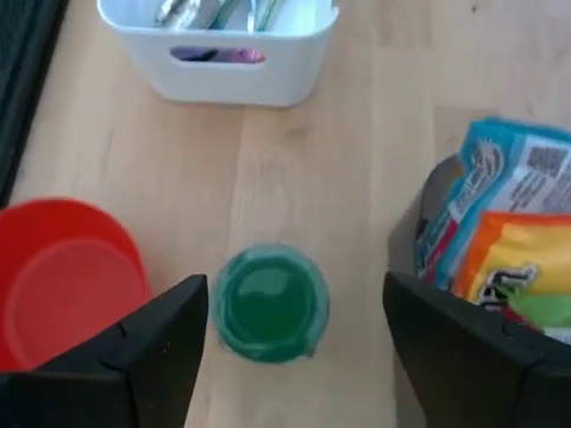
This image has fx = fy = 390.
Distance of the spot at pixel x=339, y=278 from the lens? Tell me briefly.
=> The distance from the camera to the spot at pixel x=339, y=278 is 25.0 centimeters.
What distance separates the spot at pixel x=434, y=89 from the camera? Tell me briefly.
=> The spot at pixel x=434, y=89 lies at roughly 29.6 centimeters from the camera.
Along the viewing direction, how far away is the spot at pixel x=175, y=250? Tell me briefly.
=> From where the picture was taken, the spot at pixel x=175, y=250 is about 25.1 centimeters away.
